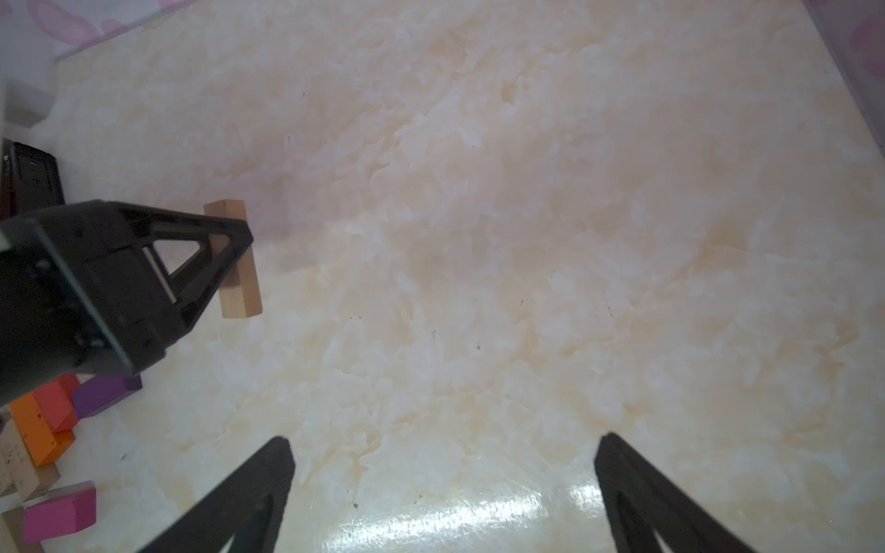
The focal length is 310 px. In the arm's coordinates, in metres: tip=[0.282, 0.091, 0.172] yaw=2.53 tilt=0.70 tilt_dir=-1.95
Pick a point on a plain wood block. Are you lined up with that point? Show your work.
Plain wood block: pixel (238, 291)
Where the gripper would land if lowered straight down: (479, 391)
Error right in the picture ≈ -0.159 m
Error up in the picture ≈ 0.067 m
Picture right, in the arm's axes = (cos(yaw), sin(yaw)) = (cos(2.53), sin(2.53)) = (-0.819, 0.574)
Picture up, in the arm's axes = (-sin(yaw), cos(yaw)) = (-0.574, -0.819)
Move = error right · picture right + error up · picture up = -0.159 · (-0.819, 0.574) + 0.067 · (-0.574, -0.819) = (0.092, -0.146) m
Goal = tip + move = (0.282, 0.091) + (0.092, -0.146) = (0.374, -0.055) m
Distance to move = √(0.092² + (-0.146)²) = 0.173 m
Lined up (within 0.02 m)? 0.173 ≥ 0.02, so no
